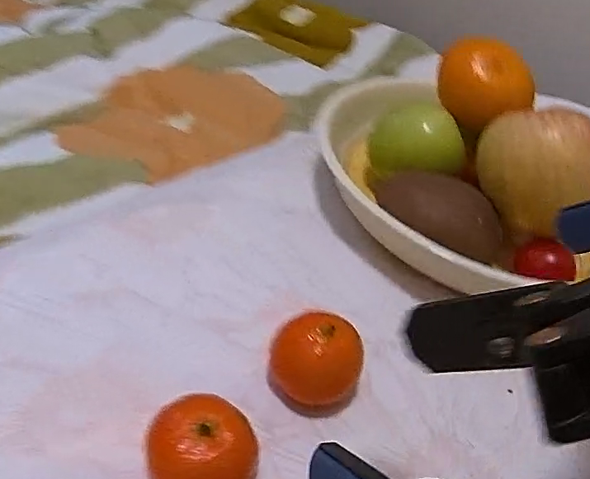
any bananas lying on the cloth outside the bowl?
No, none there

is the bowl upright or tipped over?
The bowl is upright.

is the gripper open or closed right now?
Open

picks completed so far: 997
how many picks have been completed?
997 picks have been completed so far.

What's the range from the camera to pixel 348,256? Report lengths in m.
0.305 meters

